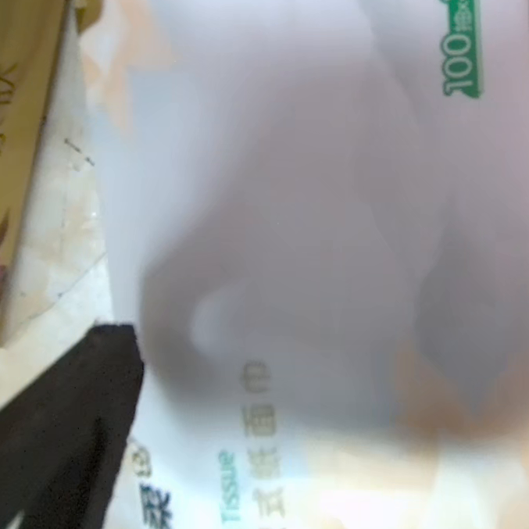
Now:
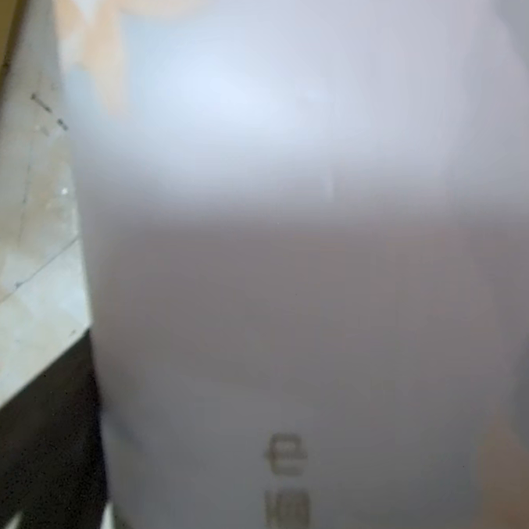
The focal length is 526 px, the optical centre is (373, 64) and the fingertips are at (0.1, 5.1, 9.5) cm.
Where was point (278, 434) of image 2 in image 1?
[249, 361]
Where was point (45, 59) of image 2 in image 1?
[75, 110]
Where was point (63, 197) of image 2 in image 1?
[93, 219]
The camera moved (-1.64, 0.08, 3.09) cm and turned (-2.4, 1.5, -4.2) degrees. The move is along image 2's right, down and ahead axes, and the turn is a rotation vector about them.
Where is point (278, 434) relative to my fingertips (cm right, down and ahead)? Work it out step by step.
Match in image 1: (249, 361)
Lens distortion: small
Without the rotation = (249, 361) rotated by (2.4, -1.5, 4.2) degrees = (217, 324)
Shift in y = 324 - 434 = -110 px
Pixels from centre = 324 - 64 = 260 px
Depth = (focal length * move down - pixels from centre * move ahead) / shift = (526 * 0.08 - 260 * 3.09) / (-110) = (42.08 - 803.4) / (-110) = -761.32 / (-110) = 6.9 cm
Right of the camera ≈ -1.2 cm
Down from the camera ≈ 4.5 cm
Offset = (right, down, depth) - fingertips = (-1.2, 4.5, 6.9) - (0.1, 5.1, 9.5) = (-1.3, -0.6, -2.6) cm
Would the fingertips close on that exact spot? maybe
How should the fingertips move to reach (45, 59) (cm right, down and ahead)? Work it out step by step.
Match in image 1: (75, 110)
Lens distortion: small
Without the rotation = (75, 110) rotated by (2.4, -1.5, 4.2) degrees = (55, 66)
Shift in x = 55 - 45 = 10 px
Pixels from centre = 55 - 373 = -318 px
Depth = (focal length * move right - pixels from centre * move ahead) / shift = (526 * (-1.64) - (-318) * 3.09) / 10 = (-862.64 - (-982.62)) / 10 = 119.98 / 10 = 12.0 cm
Right of the camera = (x - centre x) * depth / focal length = (45 - 373) * 12.0 / 526 = -7.5 cm
Down from the camera = (y - centre y) * depth / focal length = (59 - 64) * 12.0 / 526 = -0.1 cm
Offset = (right, down, depth) - fingertips = (-7.5, -0.1, 12.0) - (0.1, 5.1, 9.5) = (-7.6, -5.2, 2.5) cm
Would the fingertips close on that exact spot? no
